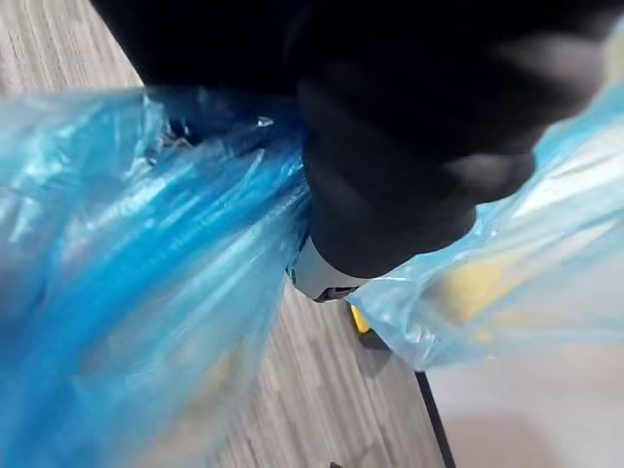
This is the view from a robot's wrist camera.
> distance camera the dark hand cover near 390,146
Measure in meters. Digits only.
0.052
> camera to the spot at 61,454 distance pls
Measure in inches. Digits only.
4.4
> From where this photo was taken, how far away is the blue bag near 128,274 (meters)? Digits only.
0.102
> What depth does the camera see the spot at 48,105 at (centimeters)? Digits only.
10.4
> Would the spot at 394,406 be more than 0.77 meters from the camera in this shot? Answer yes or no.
Yes
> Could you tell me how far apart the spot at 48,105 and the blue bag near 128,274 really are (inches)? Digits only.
2.6
